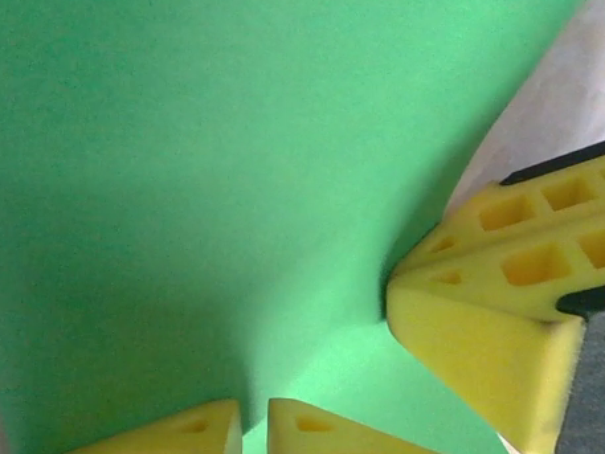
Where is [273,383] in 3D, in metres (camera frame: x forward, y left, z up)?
(0.098, 0.006, -0.029)

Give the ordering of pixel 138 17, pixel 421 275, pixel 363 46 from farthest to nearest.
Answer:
pixel 421 275
pixel 363 46
pixel 138 17

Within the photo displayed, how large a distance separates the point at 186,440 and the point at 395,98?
6.9cm

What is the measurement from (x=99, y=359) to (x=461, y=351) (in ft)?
0.22

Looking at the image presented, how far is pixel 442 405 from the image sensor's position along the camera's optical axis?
144 mm

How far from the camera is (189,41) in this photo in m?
0.07

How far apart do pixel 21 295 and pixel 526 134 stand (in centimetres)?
13.0

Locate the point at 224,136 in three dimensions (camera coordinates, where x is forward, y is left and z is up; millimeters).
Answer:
(73, 11, 13)

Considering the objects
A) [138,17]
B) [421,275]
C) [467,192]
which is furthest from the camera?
[467,192]

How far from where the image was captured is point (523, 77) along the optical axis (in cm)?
13.3

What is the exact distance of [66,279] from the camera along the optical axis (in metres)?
0.06

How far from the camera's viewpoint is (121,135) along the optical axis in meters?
0.06

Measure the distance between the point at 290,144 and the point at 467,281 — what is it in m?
0.04

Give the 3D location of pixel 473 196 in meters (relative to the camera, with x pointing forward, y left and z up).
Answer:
(0.127, -0.040, 0.007)

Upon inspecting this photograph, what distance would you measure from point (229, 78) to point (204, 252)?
0.081ft

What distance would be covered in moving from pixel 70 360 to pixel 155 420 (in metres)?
0.02

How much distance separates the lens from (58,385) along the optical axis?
65 mm

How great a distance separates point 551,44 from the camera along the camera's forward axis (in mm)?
139

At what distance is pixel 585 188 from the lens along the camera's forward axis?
0.358 feet

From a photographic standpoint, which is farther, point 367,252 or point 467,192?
point 467,192

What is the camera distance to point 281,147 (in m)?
0.08

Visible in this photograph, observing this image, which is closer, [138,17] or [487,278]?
[138,17]

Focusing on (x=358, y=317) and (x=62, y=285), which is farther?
(x=358, y=317)
